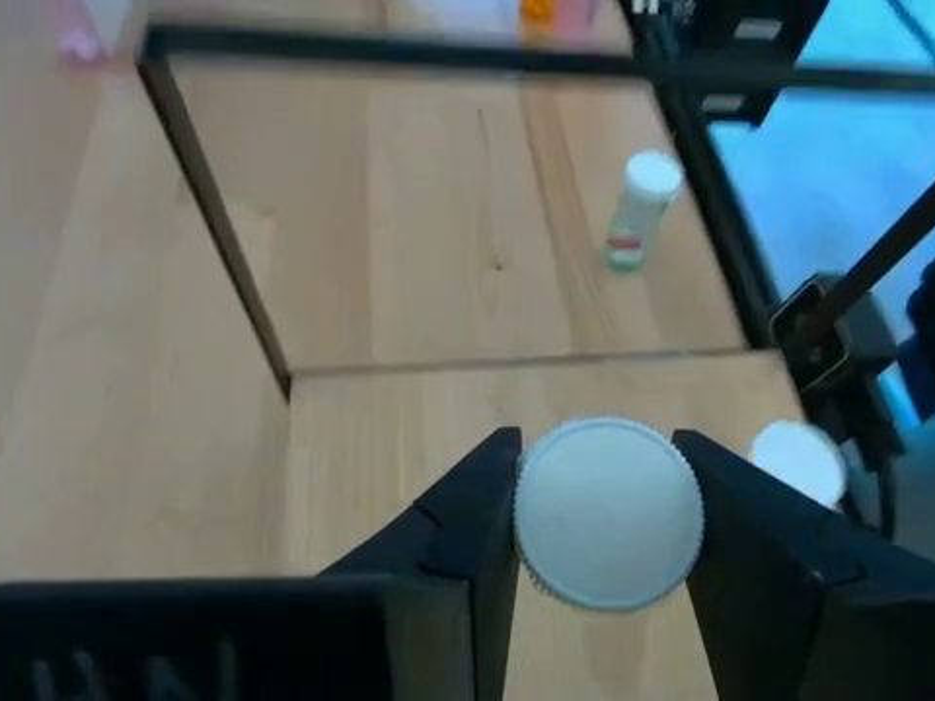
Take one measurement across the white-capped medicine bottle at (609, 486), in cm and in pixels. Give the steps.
True size ≈ 2.7 cm
Edges: (609, 417), (609, 612)
Apparent size = 612 − 417 = 195 px
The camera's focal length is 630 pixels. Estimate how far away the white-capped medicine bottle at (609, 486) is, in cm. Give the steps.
Depth = focal length × true size / apparent size = 630 × 2.7 / 195 = 8.7 cm
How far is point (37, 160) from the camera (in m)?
0.317
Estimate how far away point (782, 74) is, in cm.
14.2
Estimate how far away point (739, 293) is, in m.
0.347
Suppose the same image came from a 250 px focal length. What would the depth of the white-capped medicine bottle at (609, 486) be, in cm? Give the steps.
Depth = focal length × true size / apparent size = 250 × 2.7 / 195 = 3.5 cm
